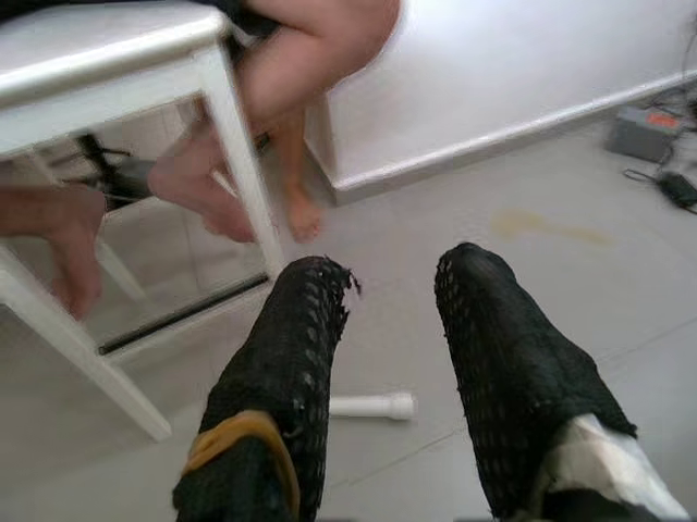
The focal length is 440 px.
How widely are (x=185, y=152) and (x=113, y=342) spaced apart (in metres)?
0.306

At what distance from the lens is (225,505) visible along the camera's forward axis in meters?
0.089

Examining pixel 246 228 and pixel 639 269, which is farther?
pixel 639 269

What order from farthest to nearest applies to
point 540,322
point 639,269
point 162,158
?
point 639,269, point 162,158, point 540,322

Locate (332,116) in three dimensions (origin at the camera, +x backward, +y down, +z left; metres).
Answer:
(-1.025, -0.314, 0.033)

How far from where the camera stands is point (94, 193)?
2.247 feet

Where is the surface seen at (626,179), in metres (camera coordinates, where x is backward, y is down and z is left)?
(-1.184, -0.195, -0.752)

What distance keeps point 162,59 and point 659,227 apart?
112.6 cm

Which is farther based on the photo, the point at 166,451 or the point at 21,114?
the point at 166,451

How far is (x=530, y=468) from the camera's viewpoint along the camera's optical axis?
0.071 m

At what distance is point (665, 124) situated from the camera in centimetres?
116.9

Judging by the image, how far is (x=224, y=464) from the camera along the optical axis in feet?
0.299

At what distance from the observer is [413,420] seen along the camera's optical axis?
806 millimetres

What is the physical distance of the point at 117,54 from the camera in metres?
0.403

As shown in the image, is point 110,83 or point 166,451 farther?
point 166,451

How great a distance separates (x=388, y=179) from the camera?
47.22 inches

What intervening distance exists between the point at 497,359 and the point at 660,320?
1.033 metres

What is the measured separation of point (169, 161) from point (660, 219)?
1.111 metres

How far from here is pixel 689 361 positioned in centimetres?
83.2

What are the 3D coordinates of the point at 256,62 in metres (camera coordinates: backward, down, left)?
(-0.519, -0.223, 0.106)

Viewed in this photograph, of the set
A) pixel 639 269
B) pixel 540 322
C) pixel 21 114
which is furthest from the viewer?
pixel 639 269

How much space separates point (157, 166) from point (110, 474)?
1.888 ft

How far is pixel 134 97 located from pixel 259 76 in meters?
0.145
